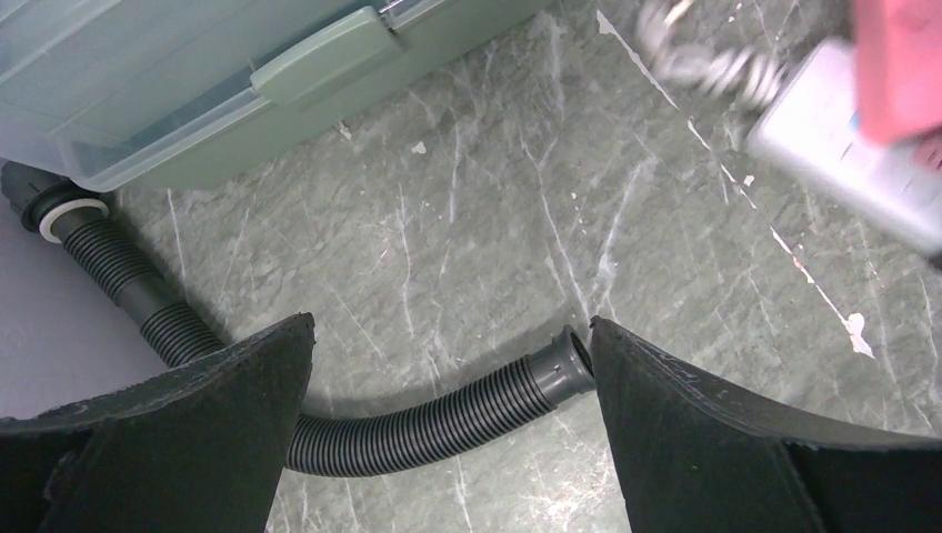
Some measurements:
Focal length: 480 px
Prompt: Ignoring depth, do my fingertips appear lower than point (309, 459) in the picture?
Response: no

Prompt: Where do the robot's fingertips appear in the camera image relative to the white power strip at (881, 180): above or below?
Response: below

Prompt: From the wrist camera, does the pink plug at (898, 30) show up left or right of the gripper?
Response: right

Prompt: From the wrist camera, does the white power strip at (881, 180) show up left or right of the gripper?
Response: right

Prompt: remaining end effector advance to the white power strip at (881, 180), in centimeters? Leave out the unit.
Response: 15.9

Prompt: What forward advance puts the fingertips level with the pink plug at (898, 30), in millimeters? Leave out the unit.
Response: 209

